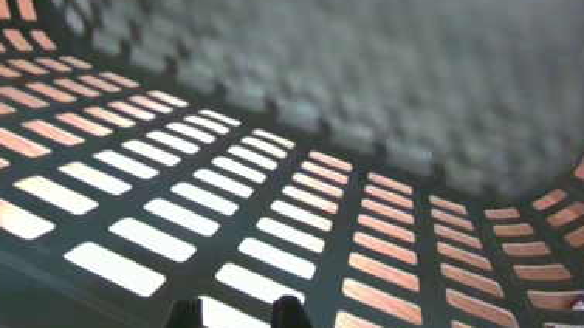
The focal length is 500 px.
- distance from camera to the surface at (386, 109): 12.3 inches
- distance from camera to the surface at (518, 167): 12.1 inches
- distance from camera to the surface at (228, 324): 5.5 inches
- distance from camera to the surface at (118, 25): 13.0 inches
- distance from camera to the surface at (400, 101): 12.2 inches
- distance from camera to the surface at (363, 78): 12.2 inches
